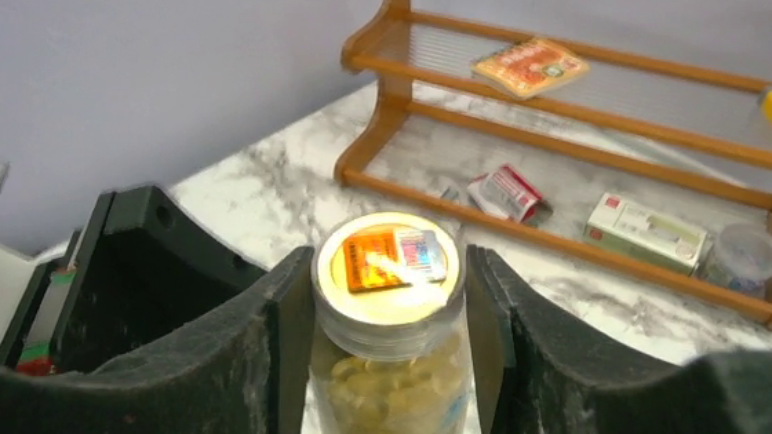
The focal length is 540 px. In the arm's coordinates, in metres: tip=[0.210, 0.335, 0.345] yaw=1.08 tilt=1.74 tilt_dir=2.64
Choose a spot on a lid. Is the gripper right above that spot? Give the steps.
Lid: at (389, 259)
Spot straight below the gripper: (392, 257)
Gap right in the picture ≈ -0.001 m
Gap up in the picture ≈ -0.006 m
Picture right, in the arm's axes = (cos(yaw), sin(yaw)) = (cos(1.08), sin(1.08)) = (0.471, 0.882)
Picture up, in the arm's axes = (-sin(yaw), cos(yaw)) = (-0.882, 0.471)
Move = gap right × picture right + gap up × picture up = -0.001 × (0.471, 0.882) + (-0.006) × (-0.882, 0.471) = (0.005, -0.004) m
New position = tip + move = (0.210, 0.335) + (0.005, -0.004) = (0.215, 0.331) m
Length of the move = √(0.005² + (-0.004)²) = 0.006 m
Lined up (within 0.02 m)? 0.006 < 0.02, so yes
